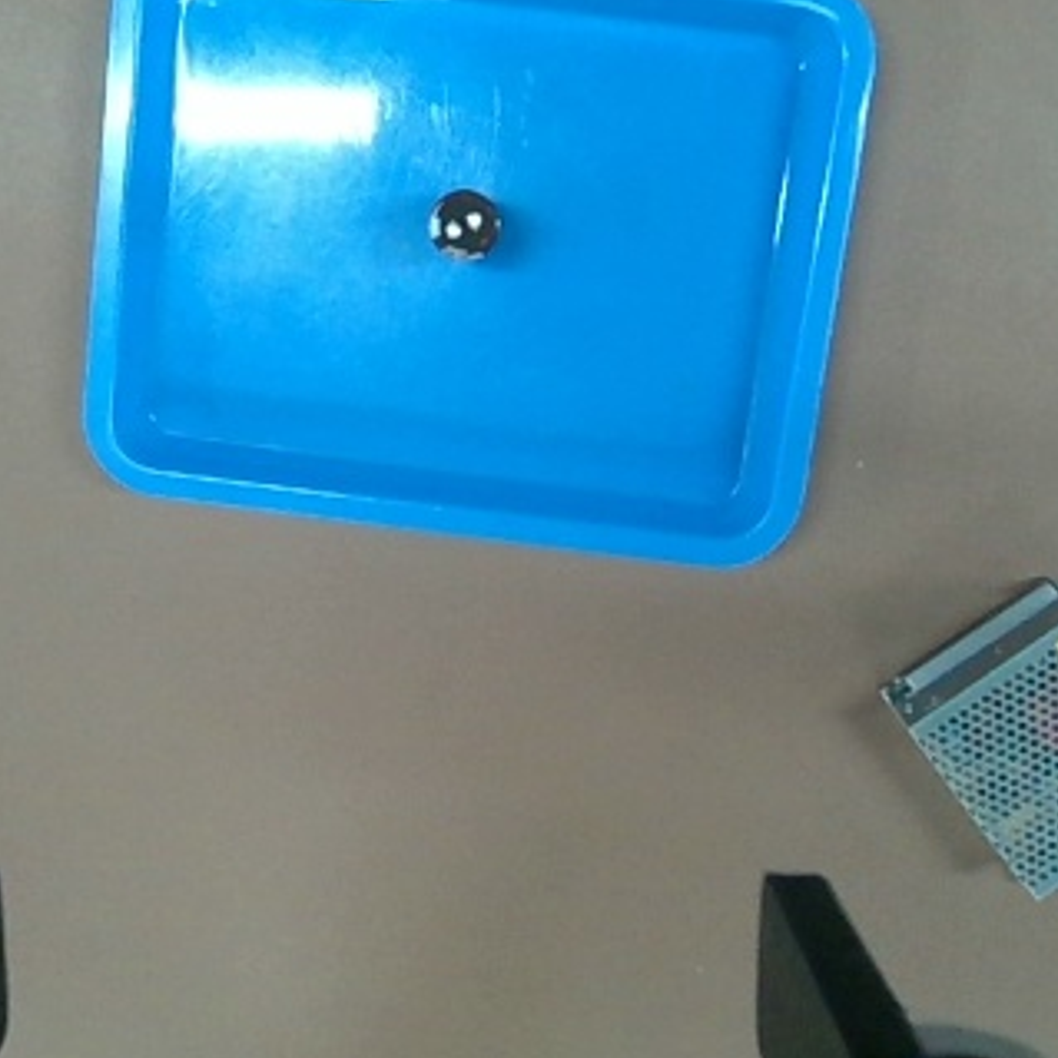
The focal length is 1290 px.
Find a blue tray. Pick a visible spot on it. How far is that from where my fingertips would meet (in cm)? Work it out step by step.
Where the fingertips would meet: pixel (380, 944), depth ≈ 16.4 cm
Blue tray: pixel (601, 386), depth ≈ 61.0 cm
Ahead = object depth − fingertip depth = 61.0 − 16.4 = 44.6 cm
Right of the fingertips ≈ 7.7 cm
Down from the fingertips ≈ -9.6 cm
Distance = √(ahead² + right² + down²) = √(44.6² + 7.7² + (-9.6)²) = 46.3 cm
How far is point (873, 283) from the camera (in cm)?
59.8
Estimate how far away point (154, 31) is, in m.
0.575
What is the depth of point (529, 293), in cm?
60.4
